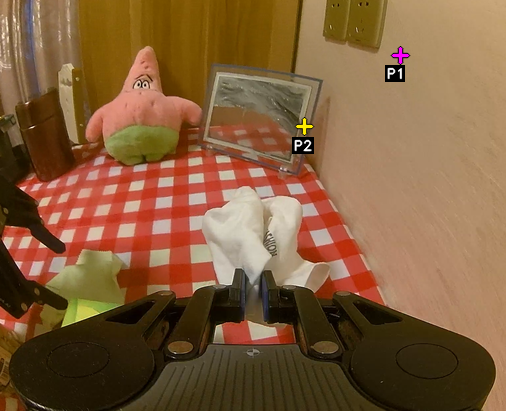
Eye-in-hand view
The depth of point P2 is 396 mm.
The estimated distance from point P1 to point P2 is 210 mm.
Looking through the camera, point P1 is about 205 mm away.
